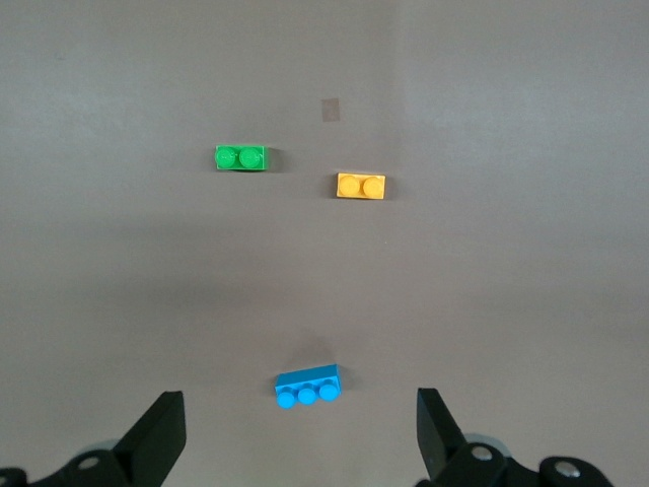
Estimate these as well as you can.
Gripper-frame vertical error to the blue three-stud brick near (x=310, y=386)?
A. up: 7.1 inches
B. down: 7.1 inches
B. down: 7.1 inches
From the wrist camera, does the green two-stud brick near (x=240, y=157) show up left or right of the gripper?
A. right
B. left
B. left
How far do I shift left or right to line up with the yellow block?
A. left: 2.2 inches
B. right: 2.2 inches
B. right: 2.2 inches
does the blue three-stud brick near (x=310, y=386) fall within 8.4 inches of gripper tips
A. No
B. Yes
A. No
